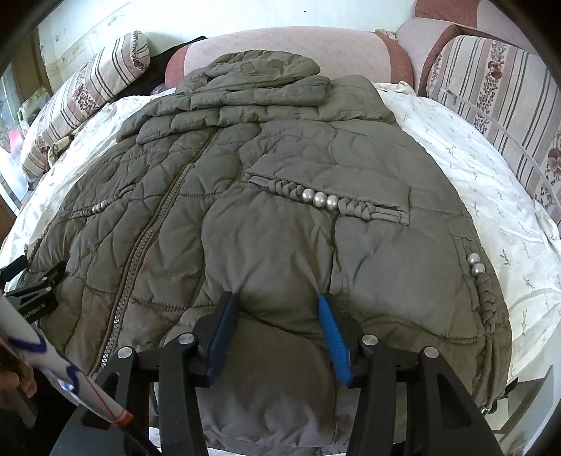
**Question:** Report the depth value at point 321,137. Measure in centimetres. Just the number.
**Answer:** 21.7

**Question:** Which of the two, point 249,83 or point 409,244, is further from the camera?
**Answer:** point 249,83

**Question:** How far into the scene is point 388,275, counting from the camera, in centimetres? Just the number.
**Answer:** 11.0

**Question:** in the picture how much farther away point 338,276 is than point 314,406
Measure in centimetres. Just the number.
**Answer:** 4.2

